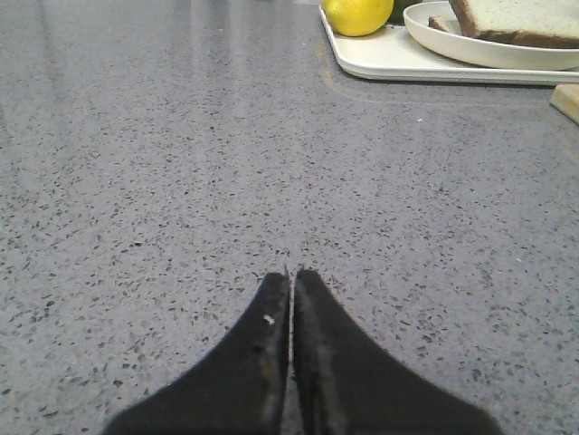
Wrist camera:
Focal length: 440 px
(1) Say the depth of pixel (238, 223). Give it in mm. A rough figure will do. Answer in JSON.
Solution: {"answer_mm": 214}
(2) pixel (237, 73) vs pixel (298, 297), which is further away
Answer in JSON.
Solution: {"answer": "pixel (237, 73)"}
(3) distance camera pixel (279, 406)
Give it in mm. A rough figure will do. Answer in JSON.
Solution: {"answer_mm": 73}
(4) Which lies at a shorter distance from the camera: pixel (126, 404) or pixel (367, 307)? Answer in JSON.
Solution: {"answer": "pixel (126, 404)"}
(5) What's the as-the-crow-flies distance from pixel (237, 73) to pixel (298, 297)? Give it in mm. A rough figure will do. Answer in JSON.
Solution: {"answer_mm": 315}
